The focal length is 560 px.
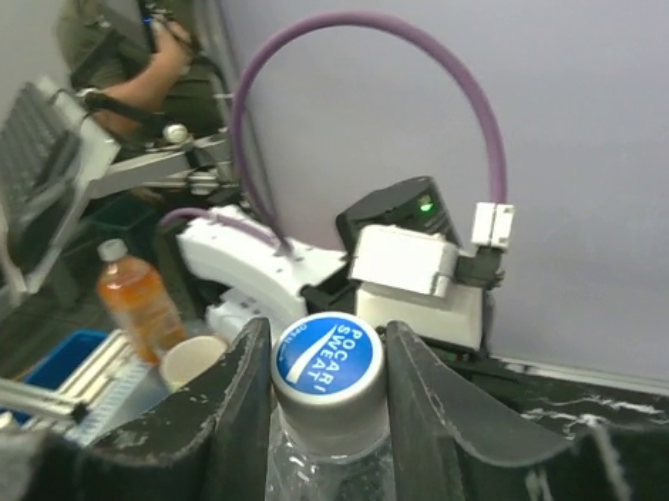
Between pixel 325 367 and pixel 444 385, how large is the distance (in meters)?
0.037

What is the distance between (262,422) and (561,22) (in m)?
0.587

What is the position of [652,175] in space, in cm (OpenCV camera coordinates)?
(34.6, -8.1, 60.0)

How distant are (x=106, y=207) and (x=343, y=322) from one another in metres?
2.496

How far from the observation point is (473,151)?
0.666 m

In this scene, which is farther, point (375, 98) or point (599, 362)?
point (599, 362)

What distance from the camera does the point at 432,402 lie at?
0.088 m

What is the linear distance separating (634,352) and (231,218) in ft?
1.872

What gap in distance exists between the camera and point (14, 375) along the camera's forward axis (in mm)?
2128

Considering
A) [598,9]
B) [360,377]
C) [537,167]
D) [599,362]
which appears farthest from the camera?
[599,362]

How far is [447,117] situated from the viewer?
65.5 cm

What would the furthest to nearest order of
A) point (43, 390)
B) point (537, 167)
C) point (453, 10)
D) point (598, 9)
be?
point (43, 390), point (537, 167), point (453, 10), point (598, 9)

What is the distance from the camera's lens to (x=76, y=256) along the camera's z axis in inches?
108.29

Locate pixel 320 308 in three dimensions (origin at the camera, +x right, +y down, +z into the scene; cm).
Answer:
(-1.0, 4.0, 39.0)

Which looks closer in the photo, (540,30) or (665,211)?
(540,30)

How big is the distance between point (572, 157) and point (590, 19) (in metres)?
0.148

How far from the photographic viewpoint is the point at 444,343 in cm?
25.1

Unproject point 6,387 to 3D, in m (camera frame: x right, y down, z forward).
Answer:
(-0.513, 0.215, 0.864)

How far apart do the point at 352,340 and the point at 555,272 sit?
2.134 ft

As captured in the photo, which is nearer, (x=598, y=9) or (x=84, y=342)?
(x=598, y=9)

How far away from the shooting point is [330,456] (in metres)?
0.134

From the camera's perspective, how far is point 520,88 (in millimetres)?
604

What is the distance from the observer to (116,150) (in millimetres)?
540
